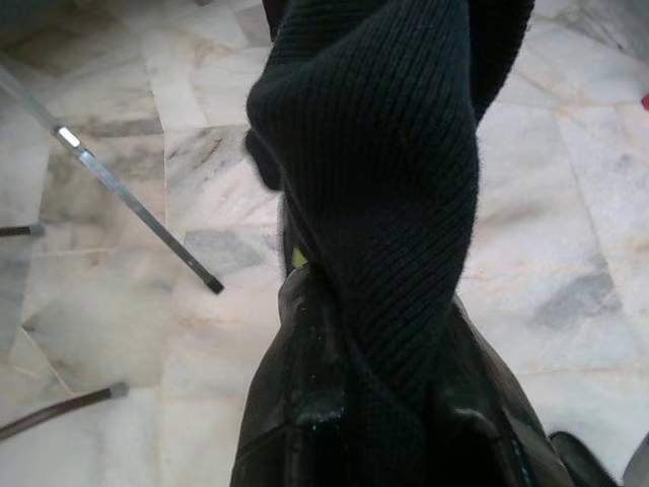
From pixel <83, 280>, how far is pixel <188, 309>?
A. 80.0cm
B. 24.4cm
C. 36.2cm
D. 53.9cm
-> B. 24.4cm
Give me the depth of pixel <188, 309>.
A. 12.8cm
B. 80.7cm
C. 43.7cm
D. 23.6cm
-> B. 80.7cm
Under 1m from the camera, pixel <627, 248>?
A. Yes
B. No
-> A. Yes
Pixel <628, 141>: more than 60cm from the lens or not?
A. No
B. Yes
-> B. Yes
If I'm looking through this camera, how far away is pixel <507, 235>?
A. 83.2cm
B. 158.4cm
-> A. 83.2cm
